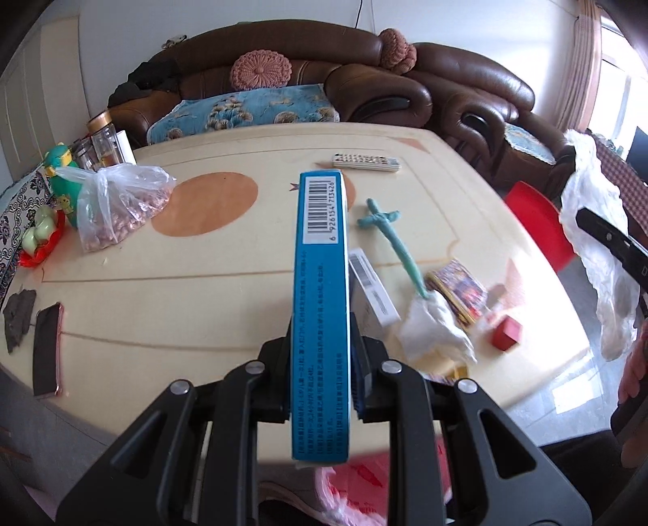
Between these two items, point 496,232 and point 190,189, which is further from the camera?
point 190,189

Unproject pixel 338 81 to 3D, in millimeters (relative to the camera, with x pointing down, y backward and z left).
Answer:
(-892, -1009, -70)

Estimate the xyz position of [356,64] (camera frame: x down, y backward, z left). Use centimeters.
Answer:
(-120.6, -117.3, -19.6)

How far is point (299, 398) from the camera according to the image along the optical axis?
0.07 metres

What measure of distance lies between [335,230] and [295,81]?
154.9 cm

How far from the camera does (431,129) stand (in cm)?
116.0

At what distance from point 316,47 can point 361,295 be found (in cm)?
166.0

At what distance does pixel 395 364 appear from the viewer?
7.9 cm

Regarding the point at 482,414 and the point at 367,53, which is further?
the point at 367,53

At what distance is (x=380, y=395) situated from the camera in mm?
70

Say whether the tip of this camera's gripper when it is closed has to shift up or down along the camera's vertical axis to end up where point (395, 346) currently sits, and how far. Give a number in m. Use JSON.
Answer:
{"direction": "down", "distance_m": 0.057}

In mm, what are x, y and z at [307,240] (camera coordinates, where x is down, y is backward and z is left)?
(-7, -89, 6)

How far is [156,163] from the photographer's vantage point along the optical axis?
1.706 ft

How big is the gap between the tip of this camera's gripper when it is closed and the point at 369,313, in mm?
98

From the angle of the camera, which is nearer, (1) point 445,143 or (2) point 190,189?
(2) point 190,189

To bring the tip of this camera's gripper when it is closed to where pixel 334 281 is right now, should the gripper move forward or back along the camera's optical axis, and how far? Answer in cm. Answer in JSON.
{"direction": "back", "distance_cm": 4.8}

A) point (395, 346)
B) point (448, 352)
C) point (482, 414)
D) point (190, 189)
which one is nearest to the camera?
point (482, 414)

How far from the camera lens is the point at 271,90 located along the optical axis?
1.08m

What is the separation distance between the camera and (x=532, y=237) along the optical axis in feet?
1.61

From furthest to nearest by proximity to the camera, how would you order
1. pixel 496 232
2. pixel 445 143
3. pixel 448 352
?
pixel 445 143
pixel 496 232
pixel 448 352

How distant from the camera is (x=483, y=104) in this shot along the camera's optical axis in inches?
37.36

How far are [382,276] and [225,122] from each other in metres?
1.04

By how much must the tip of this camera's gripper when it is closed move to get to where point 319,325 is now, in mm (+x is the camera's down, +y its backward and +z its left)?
(-15, 54, 1)

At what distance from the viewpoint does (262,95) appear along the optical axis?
1.03 meters

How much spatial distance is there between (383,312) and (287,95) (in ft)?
3.99

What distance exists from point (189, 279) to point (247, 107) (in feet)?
3.33

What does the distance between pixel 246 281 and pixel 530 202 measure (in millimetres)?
724
